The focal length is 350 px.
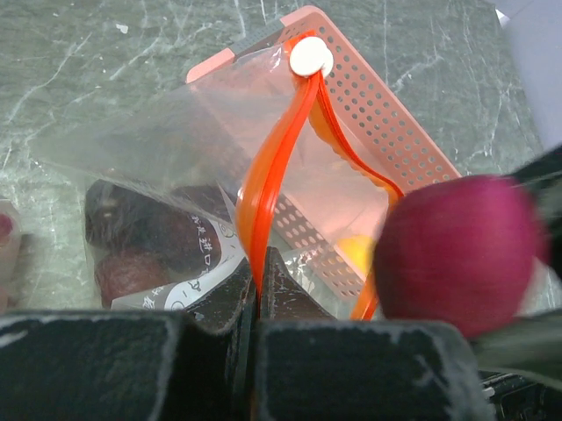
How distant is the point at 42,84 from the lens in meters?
0.327

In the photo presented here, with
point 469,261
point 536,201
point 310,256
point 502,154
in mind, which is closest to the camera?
point 469,261

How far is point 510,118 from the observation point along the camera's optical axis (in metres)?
0.673

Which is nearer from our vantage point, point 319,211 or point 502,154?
point 319,211

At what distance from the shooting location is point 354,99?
445 mm

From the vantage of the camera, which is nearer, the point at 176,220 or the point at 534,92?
the point at 176,220

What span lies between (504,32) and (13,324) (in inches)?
39.20

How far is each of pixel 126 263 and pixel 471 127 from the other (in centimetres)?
59.8

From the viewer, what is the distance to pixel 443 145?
560 millimetres

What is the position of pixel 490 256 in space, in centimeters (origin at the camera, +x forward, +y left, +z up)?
(8.4, -5.2, -1.1)

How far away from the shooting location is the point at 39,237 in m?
0.293

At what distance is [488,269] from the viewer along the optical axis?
8.5cm

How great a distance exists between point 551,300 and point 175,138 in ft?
2.093

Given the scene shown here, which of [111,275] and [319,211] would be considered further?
[319,211]

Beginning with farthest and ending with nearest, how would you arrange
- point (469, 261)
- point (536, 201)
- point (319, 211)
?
point (319, 211) → point (536, 201) → point (469, 261)

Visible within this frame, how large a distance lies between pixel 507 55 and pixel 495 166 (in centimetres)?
31.3

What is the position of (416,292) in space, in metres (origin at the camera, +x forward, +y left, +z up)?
(0.094, -0.038, -0.022)

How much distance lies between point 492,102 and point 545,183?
2.151 ft

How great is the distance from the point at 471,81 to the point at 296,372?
76.2 cm

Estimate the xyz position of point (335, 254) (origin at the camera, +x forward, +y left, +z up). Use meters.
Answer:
(0.337, -0.055, -0.041)

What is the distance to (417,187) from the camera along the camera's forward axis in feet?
1.535

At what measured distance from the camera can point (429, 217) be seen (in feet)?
0.300

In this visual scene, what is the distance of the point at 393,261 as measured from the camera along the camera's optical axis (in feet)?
0.323
